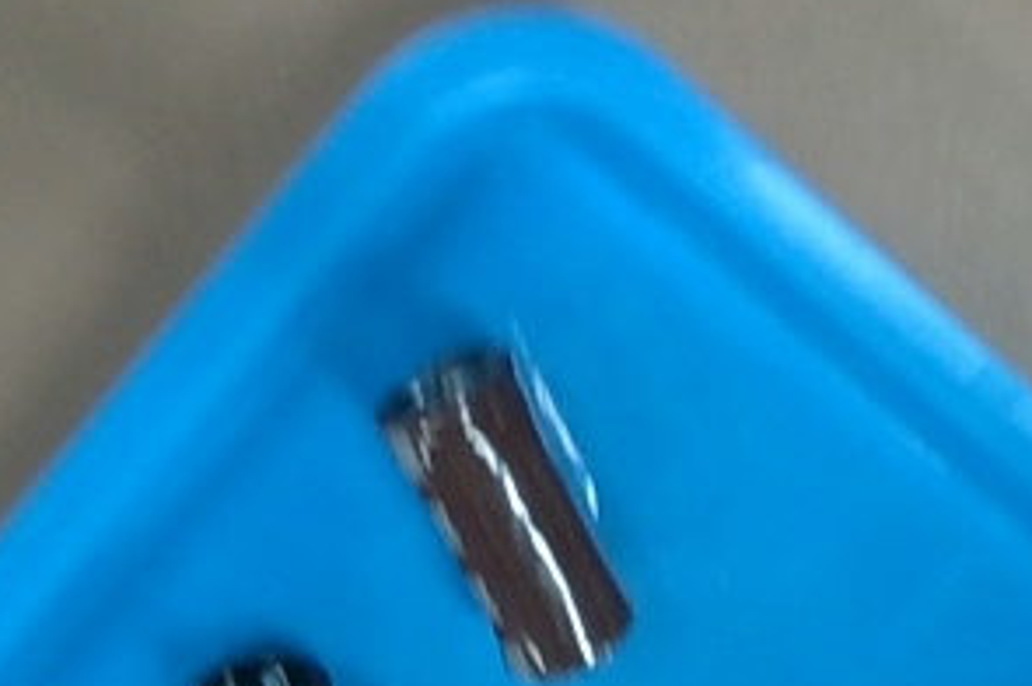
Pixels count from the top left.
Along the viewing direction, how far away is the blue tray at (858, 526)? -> 28.8cm
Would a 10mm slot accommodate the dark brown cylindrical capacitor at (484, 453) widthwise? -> nope
